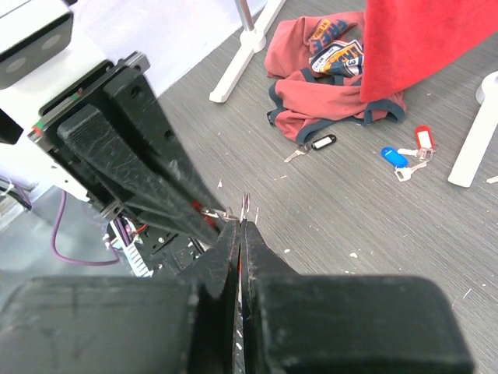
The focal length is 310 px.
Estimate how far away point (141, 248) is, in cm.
60.1
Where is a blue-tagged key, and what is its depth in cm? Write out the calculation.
Pixel: (390, 153)
Opposite edges: (383, 149), (406, 167)
Apparent size = sqrt((406 - 383)^2 + (167 - 149)^2) = 29 px
Physical size ≈ 4.8 cm
Depth = focal length * physical size / apparent size = 310 * 4.8 / 29 = 51.3 cm
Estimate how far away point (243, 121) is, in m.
0.647
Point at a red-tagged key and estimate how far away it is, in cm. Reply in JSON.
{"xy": [422, 132], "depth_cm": 50.8}
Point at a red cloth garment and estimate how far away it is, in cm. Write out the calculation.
Pixel: (315, 52)
Opposite edges: (314, 17), (338, 120)
Apparent size = sqrt((338 - 314)^2 + (120 - 17)^2) = 106 px
Physical size ≈ 19.3 cm
Depth = focal length * physical size / apparent size = 310 * 19.3 / 106 = 56.4 cm
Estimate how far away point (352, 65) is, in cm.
54.1
